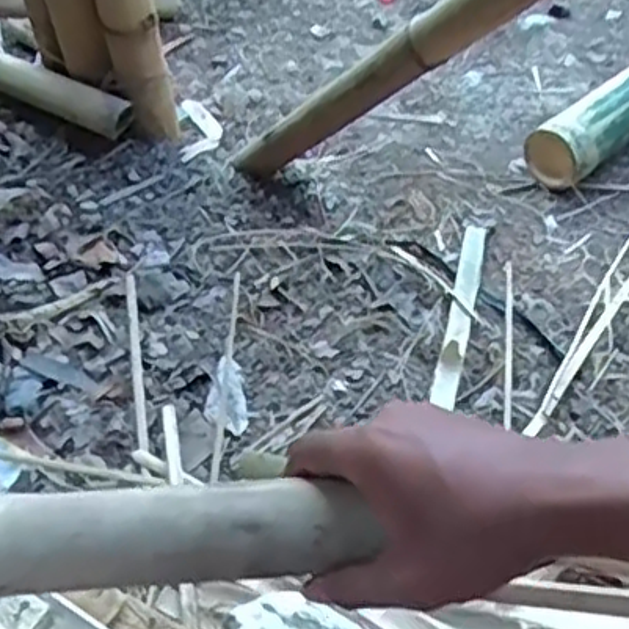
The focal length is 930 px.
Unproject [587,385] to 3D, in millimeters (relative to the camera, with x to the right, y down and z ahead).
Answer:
(309, 80, 1046)

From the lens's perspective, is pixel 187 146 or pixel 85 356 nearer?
pixel 85 356

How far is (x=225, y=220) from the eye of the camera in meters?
1.256

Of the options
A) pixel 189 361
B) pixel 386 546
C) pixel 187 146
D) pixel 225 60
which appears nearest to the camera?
pixel 386 546

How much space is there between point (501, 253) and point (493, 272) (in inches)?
1.58

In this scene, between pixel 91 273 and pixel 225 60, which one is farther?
pixel 225 60

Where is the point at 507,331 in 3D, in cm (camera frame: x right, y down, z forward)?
(22.7, 2.0, 108.8)

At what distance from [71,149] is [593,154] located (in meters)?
0.738

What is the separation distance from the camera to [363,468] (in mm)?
401

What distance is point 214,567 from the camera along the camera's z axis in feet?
1.354

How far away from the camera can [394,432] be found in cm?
40.7

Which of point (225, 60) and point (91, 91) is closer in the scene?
point (91, 91)

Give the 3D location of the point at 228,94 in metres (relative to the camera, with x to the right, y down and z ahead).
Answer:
(-0.141, -0.358, 1.517)

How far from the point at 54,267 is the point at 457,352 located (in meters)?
0.529

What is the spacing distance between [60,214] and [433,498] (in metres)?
0.976

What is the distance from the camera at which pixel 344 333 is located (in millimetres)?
1111

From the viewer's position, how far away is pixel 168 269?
1191 mm

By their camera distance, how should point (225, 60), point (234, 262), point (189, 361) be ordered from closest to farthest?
point (189, 361), point (234, 262), point (225, 60)

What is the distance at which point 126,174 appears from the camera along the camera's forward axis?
51.75 inches

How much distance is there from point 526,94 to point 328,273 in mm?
515

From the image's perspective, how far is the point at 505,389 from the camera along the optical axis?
1.042 metres

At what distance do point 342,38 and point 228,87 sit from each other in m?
0.244

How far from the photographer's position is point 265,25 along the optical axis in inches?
66.44
